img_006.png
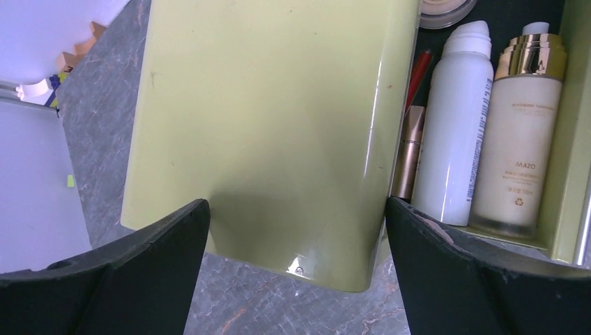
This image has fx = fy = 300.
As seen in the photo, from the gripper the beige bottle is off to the right.
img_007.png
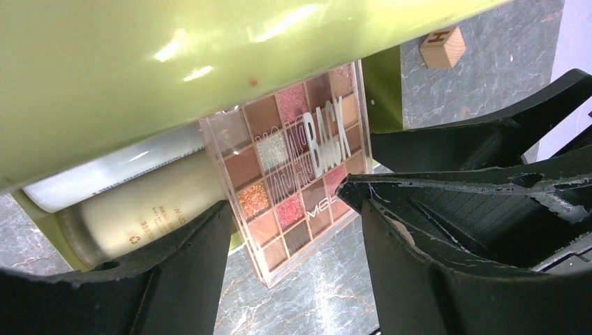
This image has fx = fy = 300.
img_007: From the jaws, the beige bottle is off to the left as seen in the photo.
